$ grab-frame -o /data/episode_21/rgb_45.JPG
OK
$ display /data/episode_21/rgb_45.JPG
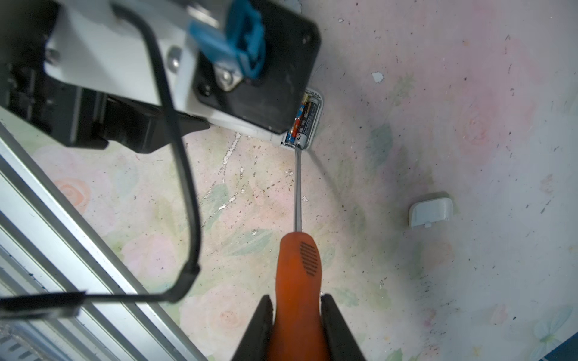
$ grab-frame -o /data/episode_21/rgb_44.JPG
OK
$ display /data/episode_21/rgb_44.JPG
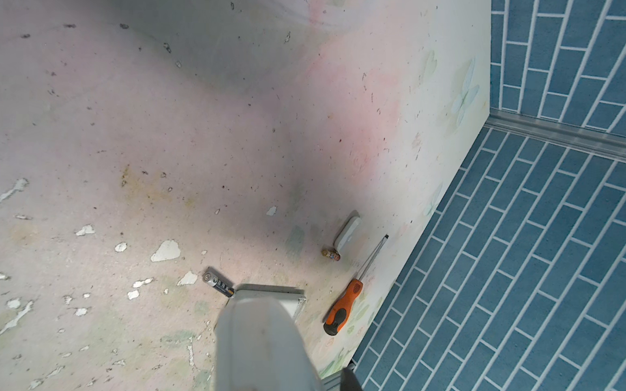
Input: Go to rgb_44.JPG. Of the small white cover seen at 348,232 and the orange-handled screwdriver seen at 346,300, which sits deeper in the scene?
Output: the orange-handled screwdriver
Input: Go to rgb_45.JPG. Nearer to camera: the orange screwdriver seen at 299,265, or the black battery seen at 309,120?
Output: the orange screwdriver
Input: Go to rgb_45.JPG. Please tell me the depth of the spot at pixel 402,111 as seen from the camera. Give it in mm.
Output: around 220 millimeters
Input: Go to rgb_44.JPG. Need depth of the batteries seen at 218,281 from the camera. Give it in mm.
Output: around 239 millimeters
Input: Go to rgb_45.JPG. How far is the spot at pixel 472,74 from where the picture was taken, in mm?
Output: around 227 millimeters
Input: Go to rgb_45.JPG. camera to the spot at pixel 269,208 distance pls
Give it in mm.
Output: around 212 millimeters
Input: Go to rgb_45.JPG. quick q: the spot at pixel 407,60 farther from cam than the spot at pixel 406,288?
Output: no
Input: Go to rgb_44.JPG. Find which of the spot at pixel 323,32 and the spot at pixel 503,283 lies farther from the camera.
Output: the spot at pixel 503,283
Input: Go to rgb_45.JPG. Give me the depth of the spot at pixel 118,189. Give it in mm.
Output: around 184 millimeters
